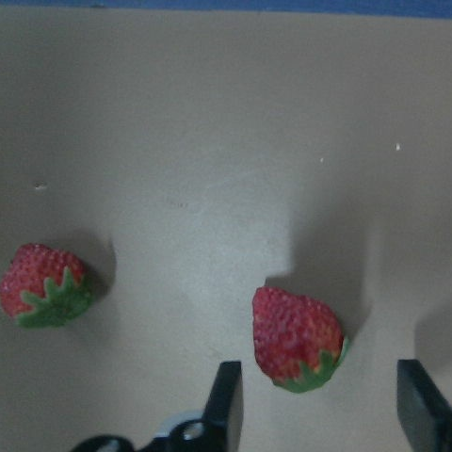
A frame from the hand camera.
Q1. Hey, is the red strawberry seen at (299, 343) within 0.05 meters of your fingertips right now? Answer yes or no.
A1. yes

